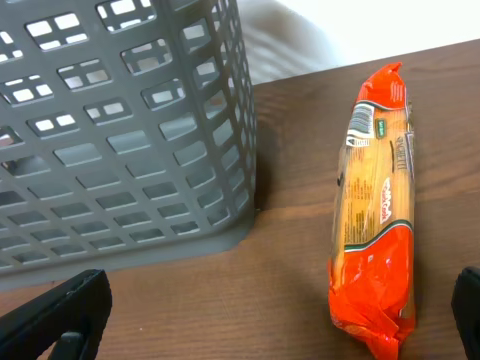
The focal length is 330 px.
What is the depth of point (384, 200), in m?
0.239
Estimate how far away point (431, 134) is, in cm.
37.2
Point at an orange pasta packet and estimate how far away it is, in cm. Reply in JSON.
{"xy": [371, 304], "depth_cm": 16.6}
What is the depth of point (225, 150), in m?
0.238
